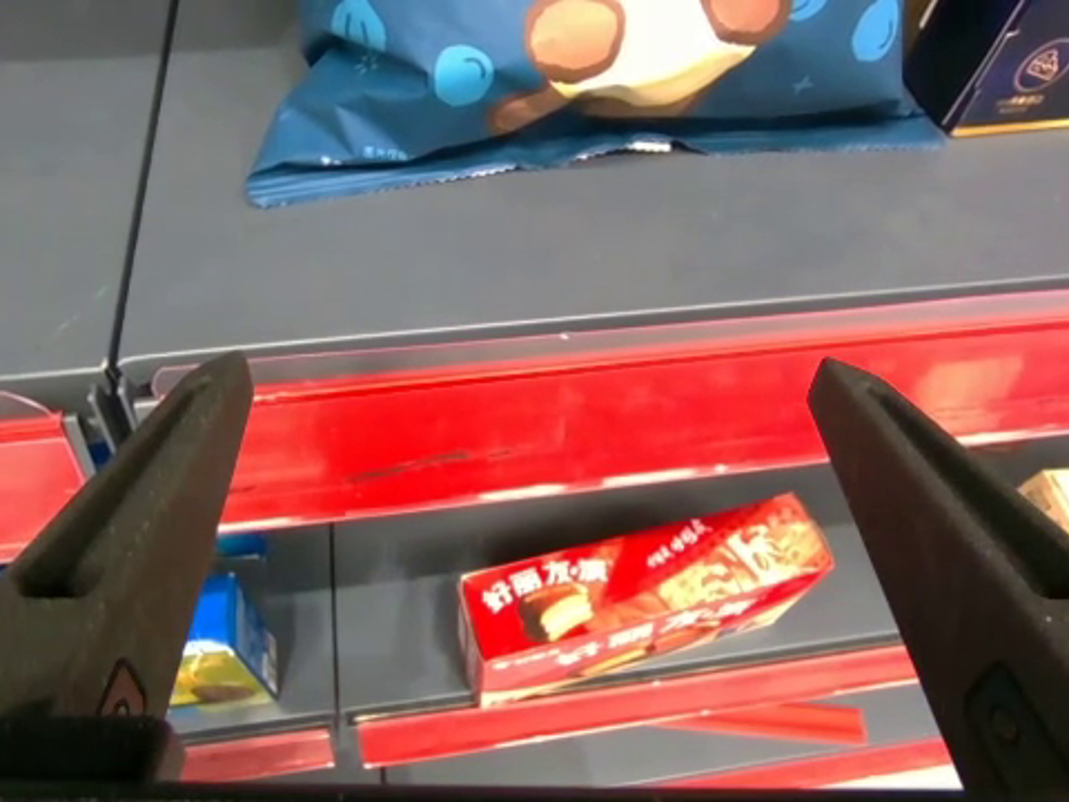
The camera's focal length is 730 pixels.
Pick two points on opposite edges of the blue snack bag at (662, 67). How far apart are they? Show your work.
Actual span ≈ 17.1 cm
Endpoints: (284, 103), (900, 46)
Span in the image = √((900 − 284)² + (103 − 46)²) = 619 px
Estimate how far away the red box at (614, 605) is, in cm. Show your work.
Actual span ≈ 24.2 cm
Endpoints: (463, 643), (826, 552)
Span in the image = √((826 − 463)² + (643 − 552)²) = 374 px
Depth = focal length × actual span / span in the image = 730 × 24.2 / 374 = 47.2 cm
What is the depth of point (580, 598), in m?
0.450
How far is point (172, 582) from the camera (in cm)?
8.9
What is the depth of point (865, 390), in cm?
10.9
